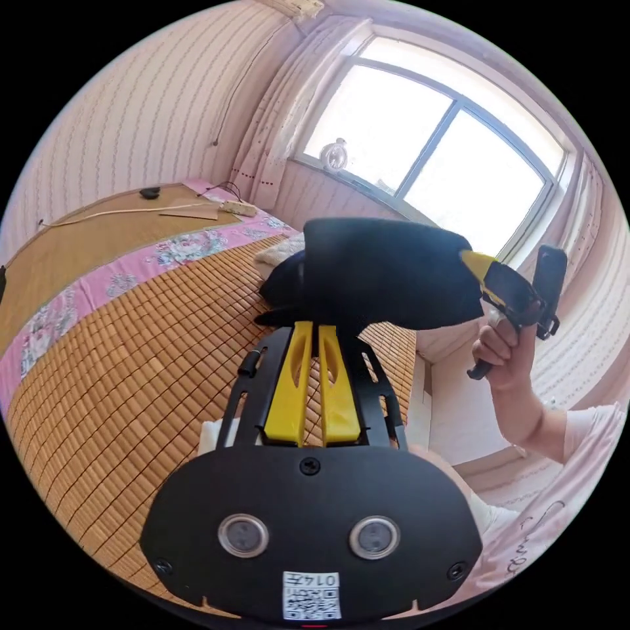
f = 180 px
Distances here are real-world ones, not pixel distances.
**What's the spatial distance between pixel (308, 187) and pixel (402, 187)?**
0.95 meters

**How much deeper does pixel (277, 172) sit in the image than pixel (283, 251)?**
1.10 meters

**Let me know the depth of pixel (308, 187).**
1.65 meters

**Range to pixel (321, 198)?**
1.66 meters

